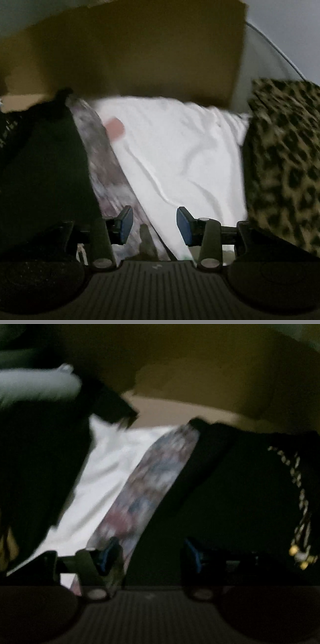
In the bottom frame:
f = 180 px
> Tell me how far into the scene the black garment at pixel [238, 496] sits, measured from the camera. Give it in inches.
8 in
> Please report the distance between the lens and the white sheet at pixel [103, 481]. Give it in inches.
9 in
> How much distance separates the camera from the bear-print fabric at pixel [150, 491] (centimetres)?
20 cm
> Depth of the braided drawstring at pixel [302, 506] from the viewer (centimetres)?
19 cm
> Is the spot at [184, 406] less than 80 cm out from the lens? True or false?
true
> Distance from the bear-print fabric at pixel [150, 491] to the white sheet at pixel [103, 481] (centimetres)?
6 cm
